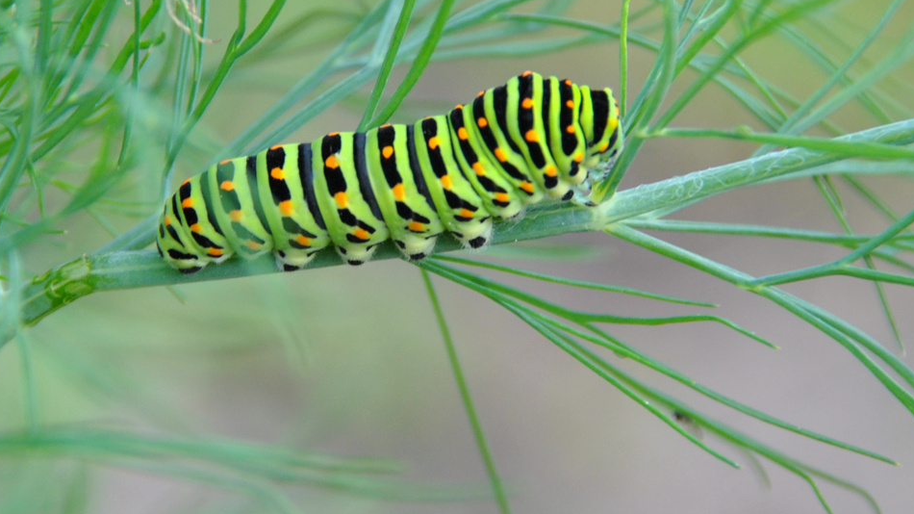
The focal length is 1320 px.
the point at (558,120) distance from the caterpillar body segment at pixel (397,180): 0.014 meters
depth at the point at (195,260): 0.101 meters
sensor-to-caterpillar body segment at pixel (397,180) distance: 0.106 meters
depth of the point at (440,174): 0.106 meters
